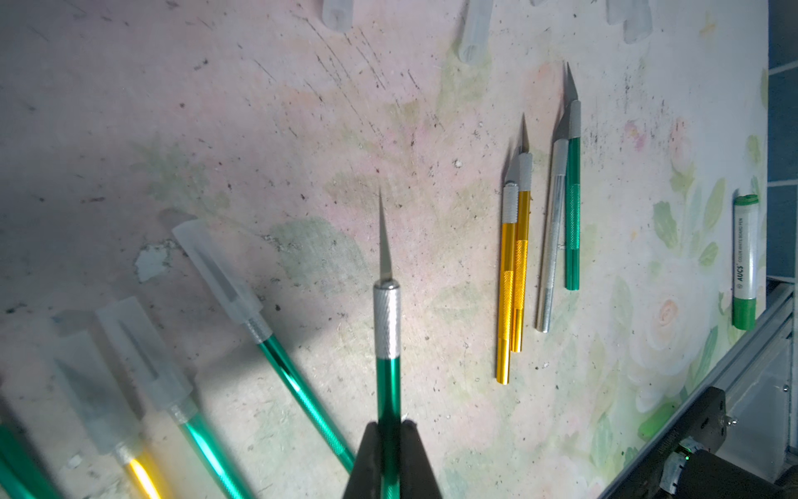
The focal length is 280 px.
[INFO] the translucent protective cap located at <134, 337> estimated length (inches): 1.6
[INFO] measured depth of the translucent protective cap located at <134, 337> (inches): 4.0
